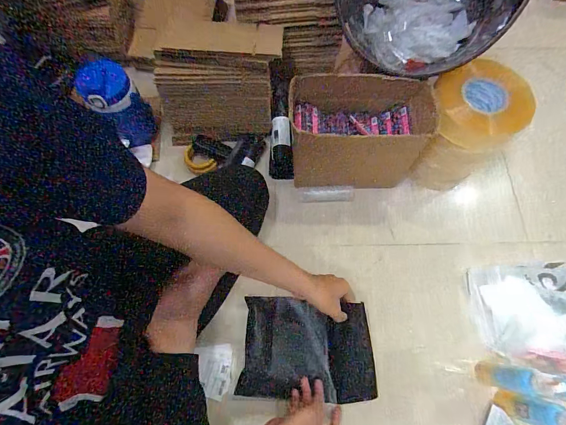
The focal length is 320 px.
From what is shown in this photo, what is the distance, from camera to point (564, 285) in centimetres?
67.2

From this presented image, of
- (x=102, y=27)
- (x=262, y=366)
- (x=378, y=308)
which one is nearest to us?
(x=262, y=366)

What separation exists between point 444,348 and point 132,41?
1130mm

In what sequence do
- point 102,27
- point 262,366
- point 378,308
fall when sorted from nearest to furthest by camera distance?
1. point 262,366
2. point 378,308
3. point 102,27

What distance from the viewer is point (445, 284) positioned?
2.349 ft

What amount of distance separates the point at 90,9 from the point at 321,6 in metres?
0.565

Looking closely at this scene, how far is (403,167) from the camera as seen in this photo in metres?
0.716

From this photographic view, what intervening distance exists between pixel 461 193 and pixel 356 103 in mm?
360

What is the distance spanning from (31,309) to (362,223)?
61.4 cm

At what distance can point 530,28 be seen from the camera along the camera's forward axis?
3.017ft

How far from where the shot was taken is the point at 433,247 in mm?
737

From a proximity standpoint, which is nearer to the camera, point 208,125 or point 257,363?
point 257,363

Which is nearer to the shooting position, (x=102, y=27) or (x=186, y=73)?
(x=186, y=73)

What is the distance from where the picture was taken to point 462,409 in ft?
2.072

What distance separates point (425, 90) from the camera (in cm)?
63.5

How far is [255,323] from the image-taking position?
66.7 cm

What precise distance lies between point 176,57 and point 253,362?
0.650m

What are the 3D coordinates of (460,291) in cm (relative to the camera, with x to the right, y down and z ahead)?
(39.3, 17.5, 70.3)

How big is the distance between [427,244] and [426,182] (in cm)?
14.9

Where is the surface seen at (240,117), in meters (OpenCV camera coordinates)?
(-0.101, -0.224, 0.747)

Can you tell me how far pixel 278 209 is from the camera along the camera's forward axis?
0.731 meters

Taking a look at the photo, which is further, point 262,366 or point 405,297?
point 405,297

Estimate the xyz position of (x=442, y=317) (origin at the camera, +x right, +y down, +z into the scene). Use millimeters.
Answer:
(352, 232, 701)
